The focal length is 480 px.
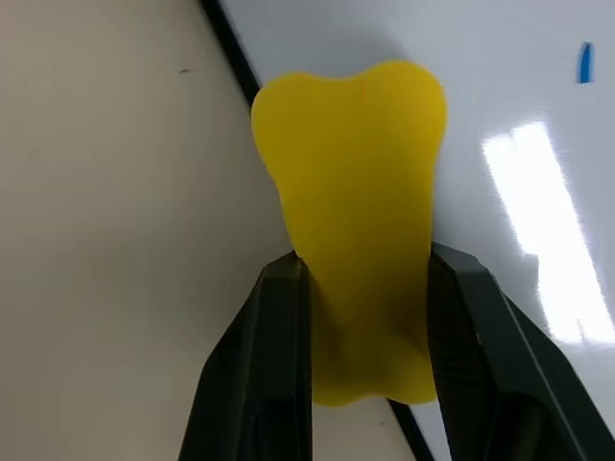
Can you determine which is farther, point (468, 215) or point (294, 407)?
point (468, 215)

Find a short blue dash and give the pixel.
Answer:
(585,63)

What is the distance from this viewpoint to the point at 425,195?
87 millimetres

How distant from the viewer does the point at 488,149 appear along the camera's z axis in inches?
3.96

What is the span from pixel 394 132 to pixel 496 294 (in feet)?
0.105

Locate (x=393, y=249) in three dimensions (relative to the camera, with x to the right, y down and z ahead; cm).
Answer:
(1.6, 0.3, 8.8)

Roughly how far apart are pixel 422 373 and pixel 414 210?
3.1 cm

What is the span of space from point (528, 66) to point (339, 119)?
0.045m

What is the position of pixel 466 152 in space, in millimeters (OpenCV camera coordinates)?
(34, -17, 101)

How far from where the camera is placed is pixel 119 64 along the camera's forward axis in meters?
0.098

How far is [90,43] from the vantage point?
0.318 feet

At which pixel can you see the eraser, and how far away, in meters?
(354, 204), 0.086 meters

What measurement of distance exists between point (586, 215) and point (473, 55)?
44 millimetres

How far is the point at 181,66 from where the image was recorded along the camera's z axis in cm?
9.7

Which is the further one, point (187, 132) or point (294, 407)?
point (187, 132)

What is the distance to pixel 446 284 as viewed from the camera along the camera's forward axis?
78mm

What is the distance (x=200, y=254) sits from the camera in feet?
0.346

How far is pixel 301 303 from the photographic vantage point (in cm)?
7.4
